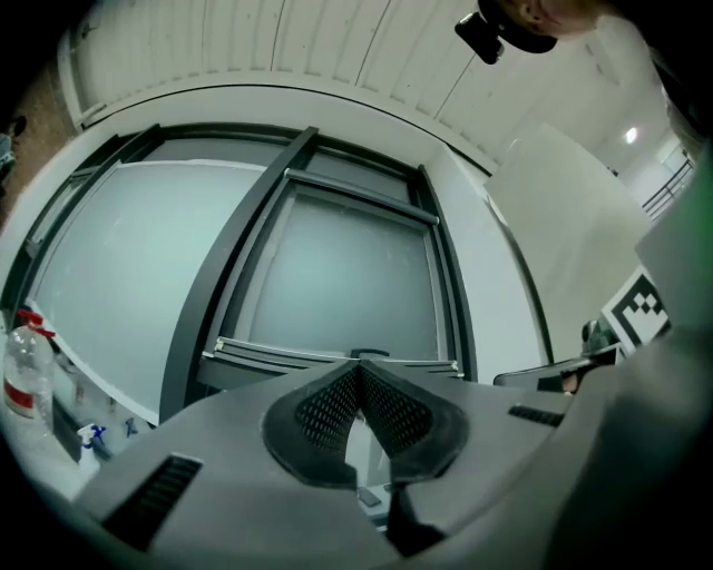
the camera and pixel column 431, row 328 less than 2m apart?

Yes.

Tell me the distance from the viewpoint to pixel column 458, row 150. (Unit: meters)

Approx. 1.085m.

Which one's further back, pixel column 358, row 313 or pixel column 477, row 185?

Pixel column 477, row 185.

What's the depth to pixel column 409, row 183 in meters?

Approx. 1.272m.

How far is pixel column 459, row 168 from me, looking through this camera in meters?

Approx. 0.781m.

